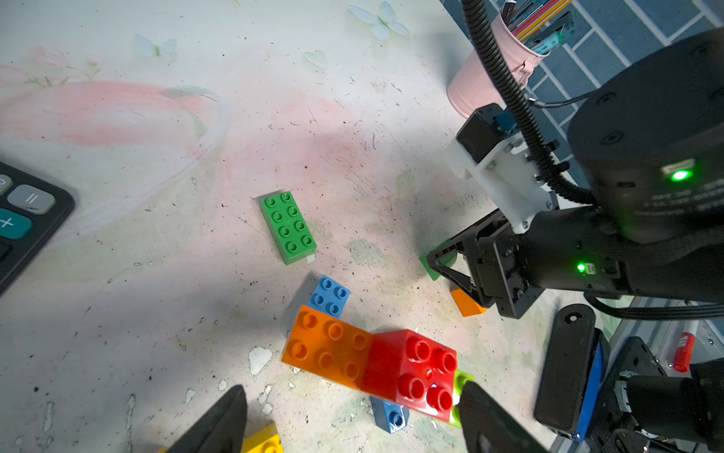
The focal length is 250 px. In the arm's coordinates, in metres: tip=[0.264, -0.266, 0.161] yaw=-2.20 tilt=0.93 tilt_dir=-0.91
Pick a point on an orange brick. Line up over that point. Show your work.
Orange brick: at (328, 346)
Where the gripper would land: (320, 378)
Error right in the image ≈ 0.003 m
Error up in the image ≈ 0.016 m
Image right, in the arm's axes = (cos(yaw), sin(yaw)) = (cos(-2.20), sin(-2.20)) = (-0.589, -0.808)
Image up, in the arm's axes = (-sin(yaw), cos(yaw)) = (0.808, -0.589)
Move = error right * image right + error up * image up = 0.003 * (-0.589, -0.808) + 0.016 * (0.808, -0.589) = (0.011, -0.012) m
Goal = tip + move = (0.264, -0.266) + (0.011, -0.012) = (0.275, -0.278) m
Length of the move = sqrt(0.011^2 + (-0.012)^2) = 0.016 m
Lined up to begin with (within 0.02 m)? 0.016 < 0.02, so yes
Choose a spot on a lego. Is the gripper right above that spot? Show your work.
Lego: at (285, 222)
Where the gripper would land: (320, 378)
Error right in the image ≈ -0.023 m
Error up in the image ≈ 0.125 m
Image right, in the arm's axes = (cos(yaw), sin(yaw)) = (cos(-2.20), sin(-2.20)) = (-0.589, -0.808)
Image up, in the arm's axes = (-sin(yaw), cos(yaw)) = (0.808, -0.589)
Move = error right * image right + error up * image up = -0.023 * (-0.589, -0.808) + 0.125 * (0.808, -0.589) = (0.115, -0.055) m
Goal = tip + move = (0.264, -0.266) + (0.115, -0.055) = (0.379, -0.321) m
Length of the move = sqrt(0.115^2 + (-0.055)^2) = 0.127 m
Lined up (within 0.02 m)? 0.127 >= 0.02, so no
